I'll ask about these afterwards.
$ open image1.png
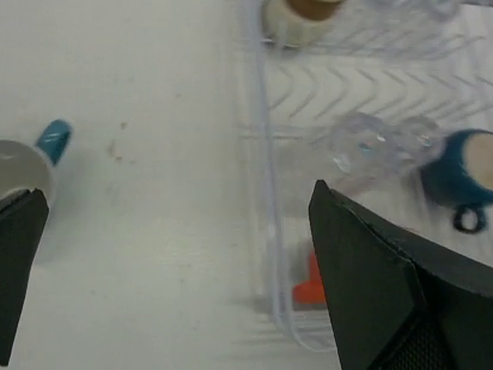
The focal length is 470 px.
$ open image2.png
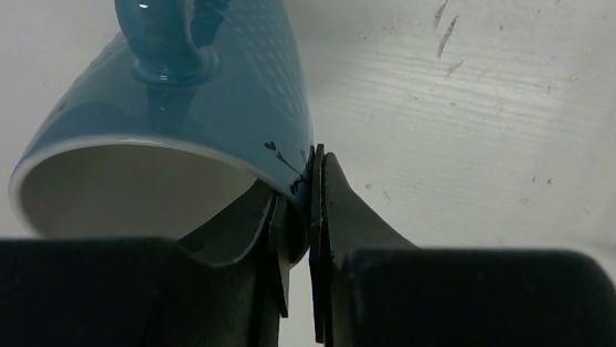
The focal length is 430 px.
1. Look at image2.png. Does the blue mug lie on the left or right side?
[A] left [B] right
A
